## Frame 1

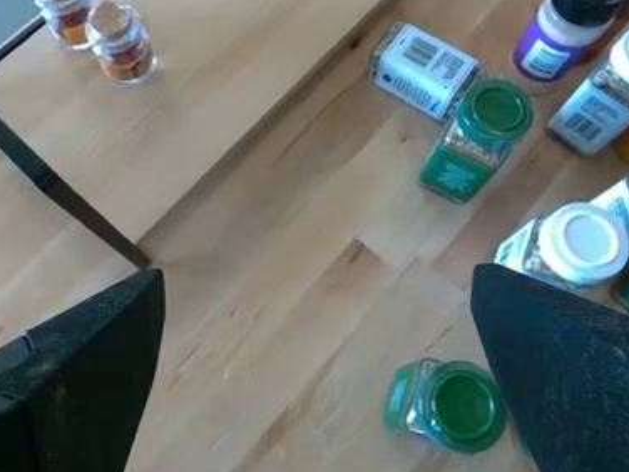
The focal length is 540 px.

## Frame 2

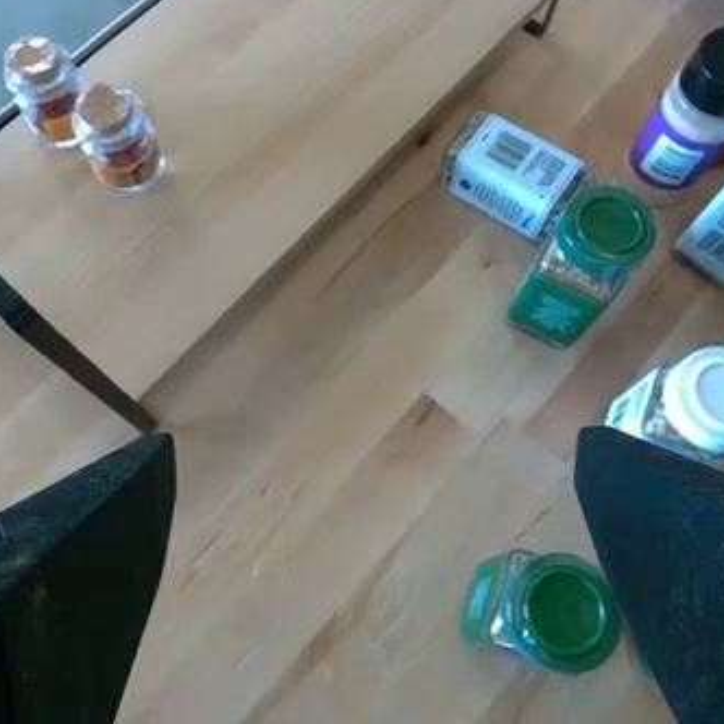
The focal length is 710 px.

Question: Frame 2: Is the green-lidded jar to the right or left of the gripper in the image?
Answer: right

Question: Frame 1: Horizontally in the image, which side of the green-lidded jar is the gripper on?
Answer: left

